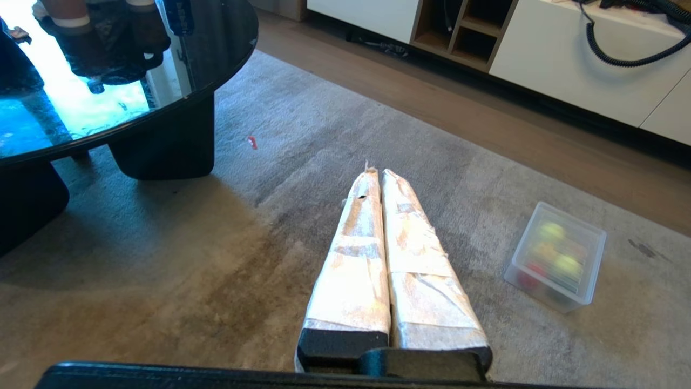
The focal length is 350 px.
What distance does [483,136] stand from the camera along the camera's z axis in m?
1.307

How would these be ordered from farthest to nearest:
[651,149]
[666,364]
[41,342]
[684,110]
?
1. [651,149]
2. [684,110]
3. [666,364]
4. [41,342]

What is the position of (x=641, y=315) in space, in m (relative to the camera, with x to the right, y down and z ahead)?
(0.721, 0.282, 0.842)

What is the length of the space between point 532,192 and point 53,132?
1.183 m

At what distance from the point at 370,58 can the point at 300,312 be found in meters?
1.316

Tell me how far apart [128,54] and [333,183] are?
1.942ft

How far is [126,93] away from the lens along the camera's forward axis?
1.716 feet

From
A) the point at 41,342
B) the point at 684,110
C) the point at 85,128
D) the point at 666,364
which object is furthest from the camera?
the point at 684,110

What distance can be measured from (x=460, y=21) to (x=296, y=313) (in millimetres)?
1274

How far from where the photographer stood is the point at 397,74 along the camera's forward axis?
5.205ft

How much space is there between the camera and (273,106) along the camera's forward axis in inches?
50.77

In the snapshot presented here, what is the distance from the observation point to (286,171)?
105.4 cm

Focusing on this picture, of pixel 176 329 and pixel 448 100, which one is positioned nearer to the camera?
pixel 176 329

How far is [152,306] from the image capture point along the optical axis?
730 millimetres

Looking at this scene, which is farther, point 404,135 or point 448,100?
point 448,100

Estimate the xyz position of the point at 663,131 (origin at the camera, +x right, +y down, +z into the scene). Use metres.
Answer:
(1.133, -0.245, 1.232)

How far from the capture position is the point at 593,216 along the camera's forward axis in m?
1.068

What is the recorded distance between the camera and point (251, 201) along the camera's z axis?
0.958 meters

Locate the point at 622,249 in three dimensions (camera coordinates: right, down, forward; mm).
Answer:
(792, 143, 986)

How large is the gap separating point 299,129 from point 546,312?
90.3cm

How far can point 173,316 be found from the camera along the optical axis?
2.364 feet

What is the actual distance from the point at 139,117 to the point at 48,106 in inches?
5.05

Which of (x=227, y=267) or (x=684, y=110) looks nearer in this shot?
(x=227, y=267)
